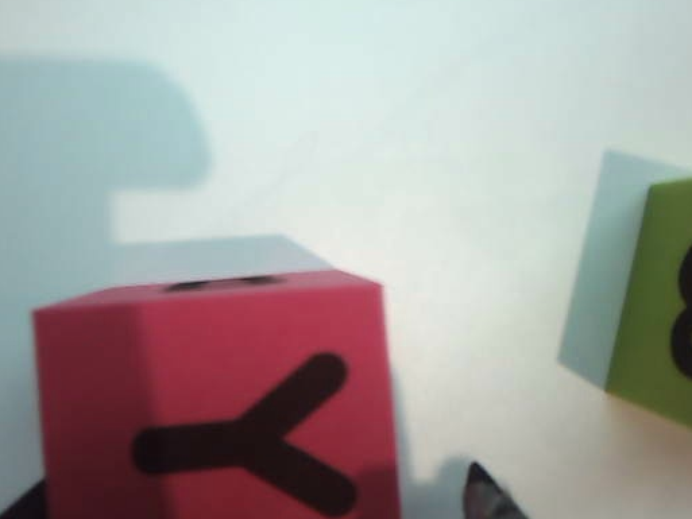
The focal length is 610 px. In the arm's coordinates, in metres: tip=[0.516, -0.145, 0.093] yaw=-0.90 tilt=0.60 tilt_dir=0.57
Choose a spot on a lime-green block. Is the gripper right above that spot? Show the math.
Lime-green block: at (680, 363)
Spot straight below the gripper: (271, 485)
Error right in the picture ~ 0.081 m
Error up in the picture ~ 0.017 m
Picture right, in the arm's axes = (cos(yaw), sin(yaw)) = (cos(-0.90), sin(-0.90)) = (0.622, -0.783)
Picture up, in the arm's axes = (-sin(yaw), cos(yaw)) = (0.783, 0.622)
Move = error right * picture right + error up * picture up = 0.081 * (0.622, -0.783) + 0.017 * (0.783, 0.622) = (0.064, -0.053) m
Target = tip + move = (0.516, -0.145) + (0.064, -0.053) = (0.580, -0.198) m
Distance to move = sqrt(0.064**2 + (-0.053)**2) = 0.083 m
Lined up (within 0.02 m)? 0.083 >= 0.02, so no
